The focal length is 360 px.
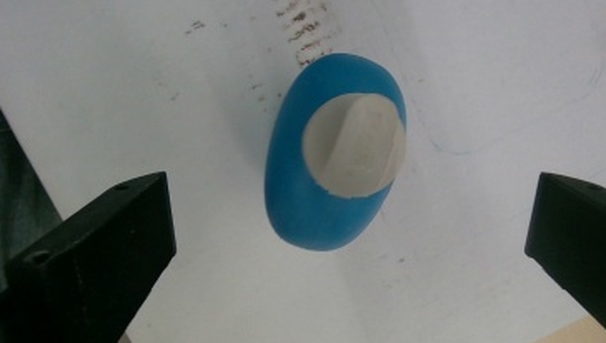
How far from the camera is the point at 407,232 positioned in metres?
0.314

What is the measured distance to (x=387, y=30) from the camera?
0.959 feet

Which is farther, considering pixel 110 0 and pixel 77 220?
pixel 110 0

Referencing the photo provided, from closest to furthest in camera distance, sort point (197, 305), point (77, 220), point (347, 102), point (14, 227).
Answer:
point (77, 220)
point (347, 102)
point (197, 305)
point (14, 227)

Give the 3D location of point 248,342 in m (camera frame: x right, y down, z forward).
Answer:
(-0.046, 0.146, 0.315)

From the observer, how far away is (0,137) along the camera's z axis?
1.263ft

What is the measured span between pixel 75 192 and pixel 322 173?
0.258 m

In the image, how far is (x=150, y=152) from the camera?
0.955ft

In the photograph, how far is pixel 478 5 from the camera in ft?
0.966

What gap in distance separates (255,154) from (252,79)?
0.198ft

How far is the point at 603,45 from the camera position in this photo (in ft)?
1.002

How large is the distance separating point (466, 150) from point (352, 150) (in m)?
0.242

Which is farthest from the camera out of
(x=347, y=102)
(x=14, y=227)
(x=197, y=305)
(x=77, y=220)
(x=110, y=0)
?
(x=14, y=227)

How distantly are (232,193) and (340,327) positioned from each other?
150 mm

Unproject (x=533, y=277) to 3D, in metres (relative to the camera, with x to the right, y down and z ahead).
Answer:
(0.213, 0.098, 0.327)

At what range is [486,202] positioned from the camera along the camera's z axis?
12.44 inches

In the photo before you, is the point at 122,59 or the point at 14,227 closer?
the point at 122,59

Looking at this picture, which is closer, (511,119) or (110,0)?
(110,0)

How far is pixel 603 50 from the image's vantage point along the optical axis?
30.6 centimetres

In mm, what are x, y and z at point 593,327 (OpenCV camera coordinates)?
(277, 149, 337)

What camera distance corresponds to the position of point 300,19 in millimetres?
287

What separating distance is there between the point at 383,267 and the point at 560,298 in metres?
0.175

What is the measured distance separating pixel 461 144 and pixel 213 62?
0.717 feet
